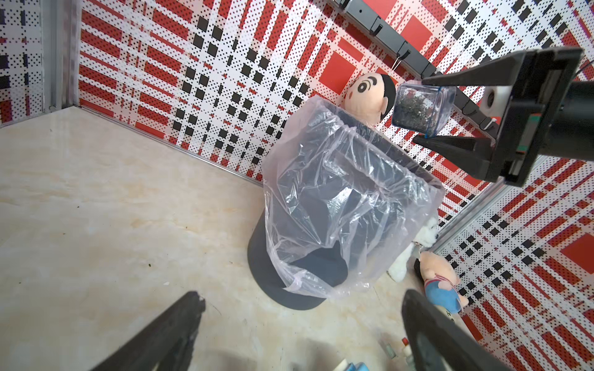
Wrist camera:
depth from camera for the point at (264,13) 44.3 centimeters
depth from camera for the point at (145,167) 43.0 centimeters
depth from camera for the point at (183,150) 56.4 centimeters
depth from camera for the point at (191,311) 8.9 centimeters
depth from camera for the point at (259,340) 30.1 centimeters
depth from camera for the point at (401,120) 25.1 centimeters
